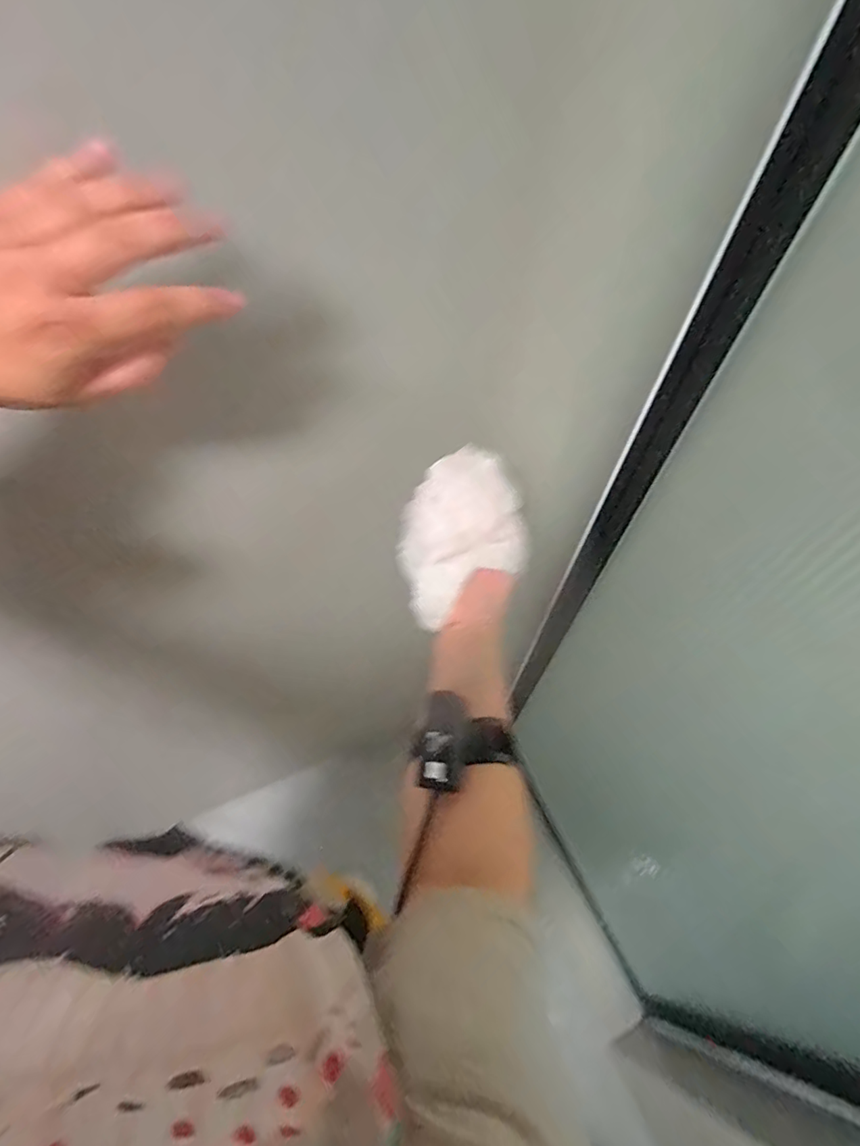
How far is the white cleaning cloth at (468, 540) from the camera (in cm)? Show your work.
Opposite edges: (442, 457), (441, 629)
Real size: about 17.4 cm
Size in pixels = sqrt((442 - 441)^2 + (629 - 457)^2) = 172 px
Focal length: about 520 px
Distance = focal length * real size / size in pixels = 520 * 17.4 / 172 = 52.6 cm
